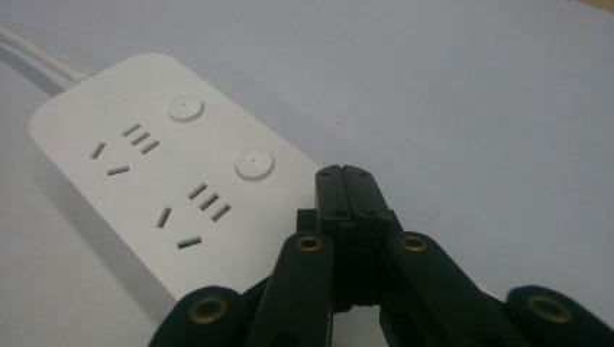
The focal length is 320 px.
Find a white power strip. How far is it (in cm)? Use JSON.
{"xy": [194, 181], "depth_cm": 11.6}
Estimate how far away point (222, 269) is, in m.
0.10
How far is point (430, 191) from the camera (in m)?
0.15
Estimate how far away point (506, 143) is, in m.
0.17
